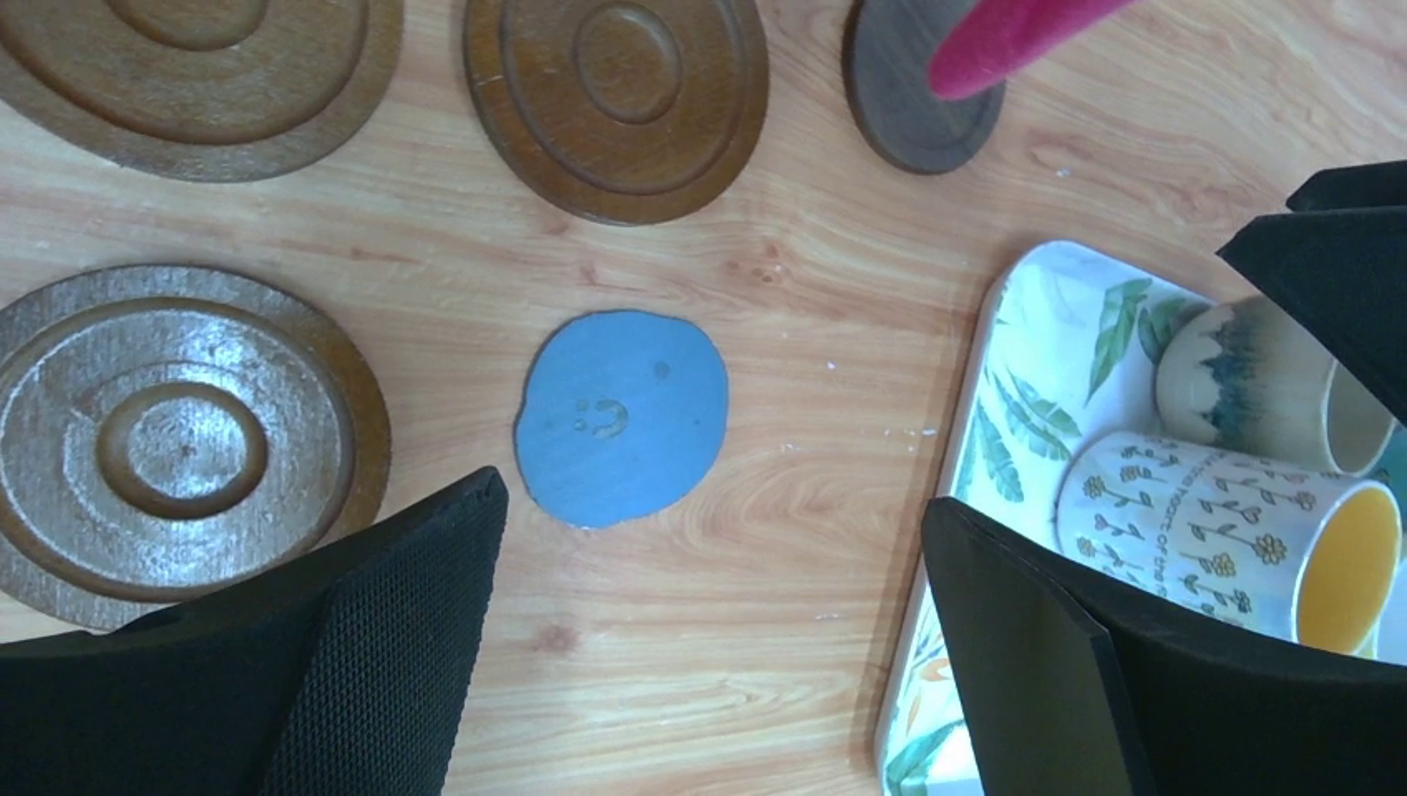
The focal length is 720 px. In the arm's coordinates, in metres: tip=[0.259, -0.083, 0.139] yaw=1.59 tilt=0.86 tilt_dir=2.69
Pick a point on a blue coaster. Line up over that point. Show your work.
Blue coaster: at (623, 418)
Where the gripper would land: (553, 410)
Error right in the image ≈ 0.027 m
Error up in the image ≈ -0.005 m
Image right, in the arm's axes = (cos(yaw), sin(yaw)) = (cos(1.59), sin(1.59)) = (-0.019, 1.000)
Image up, in the arm's axes = (-sin(yaw), cos(yaw)) = (-1.000, -0.019)
Move = error right × image right + error up × image up = 0.027 × (-0.019, 1.000) + (-0.005) × (-1.000, -0.019) = (0.004, 0.027) m
New position = tip + move = (0.259, -0.083) + (0.004, 0.027) = (0.263, -0.056) m
Distance to move = √(0.004² + 0.027²) = 0.027 m
Lined up already (within 0.02 m)? 0.027 ≥ 0.02, so no
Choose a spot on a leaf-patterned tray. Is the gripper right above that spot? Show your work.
Leaf-patterned tray: at (1082, 315)
Where the gripper would land: (553, 410)
Error right in the image ≈ 0.286 m
Error up in the image ≈ 0.039 m
Image right, in the arm's axes = (cos(yaw), sin(yaw)) = (cos(1.59), sin(1.59)) = (-0.019, 1.000)
Image up, in the arm's axes = (-sin(yaw), cos(yaw)) = (-1.000, -0.019)
Move = error right × image right + error up × image up = 0.286 × (-0.019, 1.000) + 0.039 × (-1.000, -0.019) = (-0.044, 0.285) m
New position = tip + move = (0.259, -0.083) + (-0.044, 0.285) = (0.215, 0.202) m
Distance to move = √((-0.044)² + 0.285²) = 0.288 m
Lined up (within 0.02 m)? 0.288 ≥ 0.02, so no
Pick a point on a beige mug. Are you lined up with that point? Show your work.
Beige mug: at (1263, 397)
Where the gripper would land: (553, 410)
Error right in the image ≈ 0.334 m
Error up in the image ≈ 0.001 m
Image right, in the arm's axes = (cos(yaw), sin(yaw)) = (cos(1.59), sin(1.59)) = (-0.019, 1.000)
Image up, in the arm's axes = (-sin(yaw), cos(yaw)) = (-1.000, -0.019)
Move = error right × image right + error up × image up = 0.334 × (-0.019, 1.000) + 0.001 × (-1.000, -0.019) = (-0.007, 0.334) m
New position = tip + move = (0.259, -0.083) + (-0.007, 0.334) = (0.252, 0.251) m
Distance to move = √((-0.007)² + 0.334²) = 0.334 m
Lined up (within 0.02 m)? 0.334 ≥ 0.02, so no
